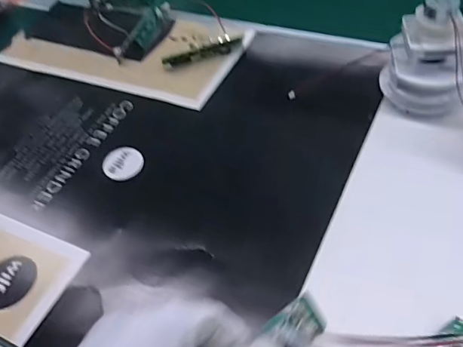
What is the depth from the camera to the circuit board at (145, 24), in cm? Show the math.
Edges: (166, 2), (118, 63)
Actual span parallel to the image plane ≈ 8.5 cm
Span in the image = sqrt((166 - 118)^2 + (63 - 2)^2) = 78 px
Focal length ≈ 460 px
Depth = focal length * actual span / span in the image = 460 * 8.5 / 78 = 50.1 cm
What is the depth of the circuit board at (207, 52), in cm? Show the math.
Edges: (161, 61), (241, 41)
Actual span parallel to the image plane ≈ 8.5 cm
Span in the image = sqrt((241 - 161)^2 + (61 - 41)^2) = 82 px
Depth = focal length * actual span / span in the image = 460 * 8.5 / 82 = 47.7 cm
